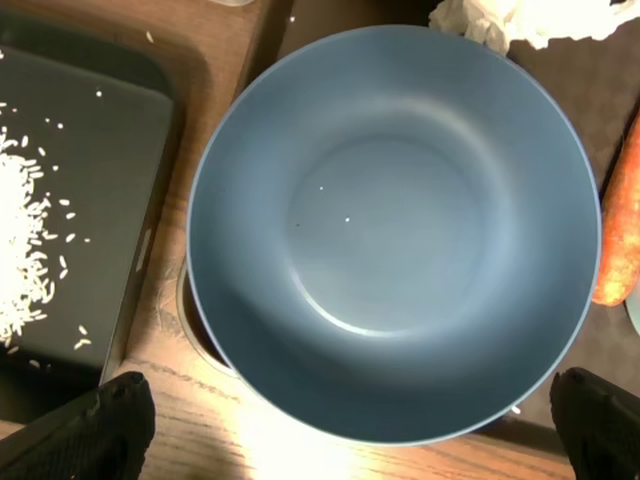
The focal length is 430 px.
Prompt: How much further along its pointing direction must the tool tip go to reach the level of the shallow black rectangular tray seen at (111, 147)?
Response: 0.166 meters

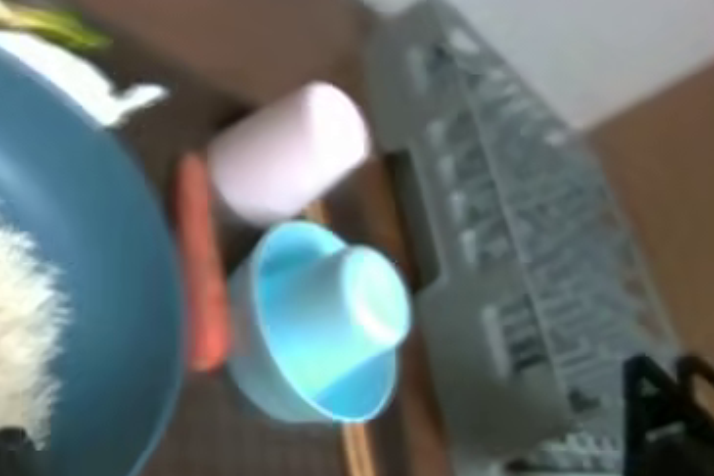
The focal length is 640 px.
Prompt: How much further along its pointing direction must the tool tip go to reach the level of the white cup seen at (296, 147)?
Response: 0.295 meters

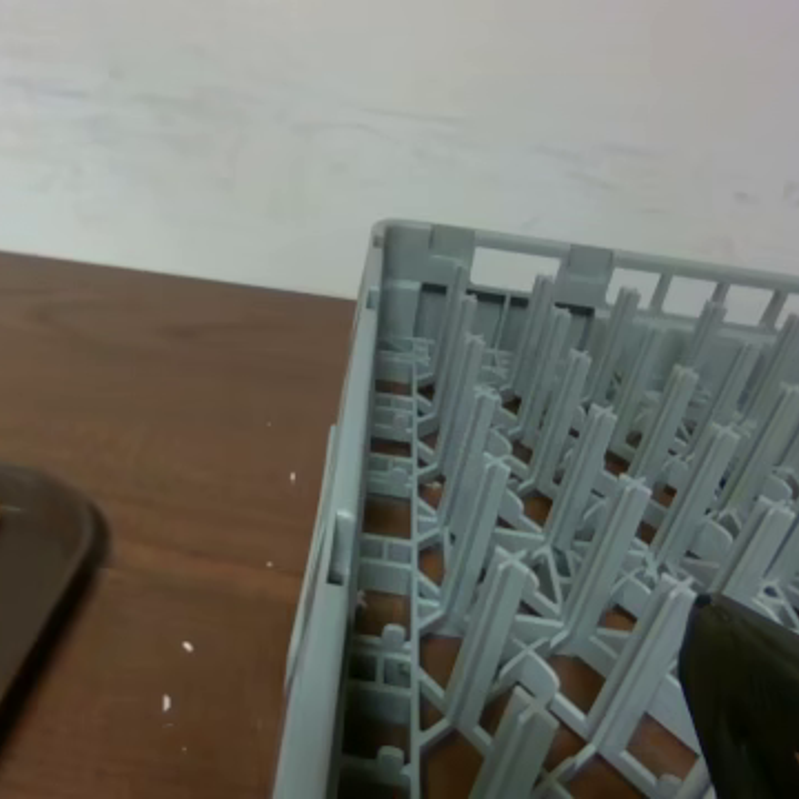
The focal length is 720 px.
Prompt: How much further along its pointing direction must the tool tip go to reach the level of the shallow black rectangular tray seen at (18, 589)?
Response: 0.171 meters

